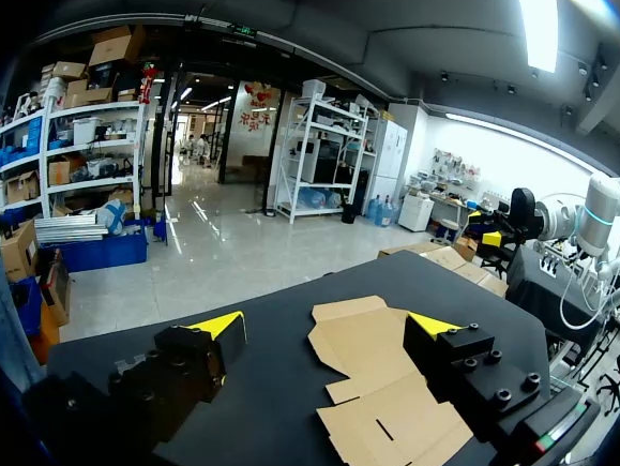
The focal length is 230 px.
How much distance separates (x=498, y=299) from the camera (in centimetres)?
55.9

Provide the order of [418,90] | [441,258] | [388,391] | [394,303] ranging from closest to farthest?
[388,391] → [394,303] → [441,258] → [418,90]

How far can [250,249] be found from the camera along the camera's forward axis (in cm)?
228.7

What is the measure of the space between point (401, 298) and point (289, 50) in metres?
3.654

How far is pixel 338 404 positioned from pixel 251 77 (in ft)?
11.434

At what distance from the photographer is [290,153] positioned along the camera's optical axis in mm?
3286

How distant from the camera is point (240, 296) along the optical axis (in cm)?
156.6

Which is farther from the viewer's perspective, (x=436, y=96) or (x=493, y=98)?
(x=436, y=96)

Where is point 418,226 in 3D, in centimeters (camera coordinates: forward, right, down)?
(376.3, 194.9, -12.2)

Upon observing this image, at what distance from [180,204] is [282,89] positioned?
7.812 feet

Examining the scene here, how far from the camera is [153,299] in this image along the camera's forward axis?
4.219ft

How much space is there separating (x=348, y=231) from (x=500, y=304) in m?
2.757

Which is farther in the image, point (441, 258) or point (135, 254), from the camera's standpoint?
point (135, 254)

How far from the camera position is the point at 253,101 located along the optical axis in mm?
2738

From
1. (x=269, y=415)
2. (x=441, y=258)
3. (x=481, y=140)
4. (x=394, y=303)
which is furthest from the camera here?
(x=481, y=140)

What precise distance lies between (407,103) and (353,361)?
5.355m

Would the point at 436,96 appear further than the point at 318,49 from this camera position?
Yes

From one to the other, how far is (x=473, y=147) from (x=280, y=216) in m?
4.277

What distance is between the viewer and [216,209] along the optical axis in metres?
3.259

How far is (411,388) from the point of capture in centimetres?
27.9

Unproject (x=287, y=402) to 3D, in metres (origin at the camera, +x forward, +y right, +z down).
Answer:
(0.250, -0.036, 0.236)

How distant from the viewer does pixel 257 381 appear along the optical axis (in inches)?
10.85

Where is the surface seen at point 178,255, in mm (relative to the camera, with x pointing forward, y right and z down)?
(1890, -1258, 208)
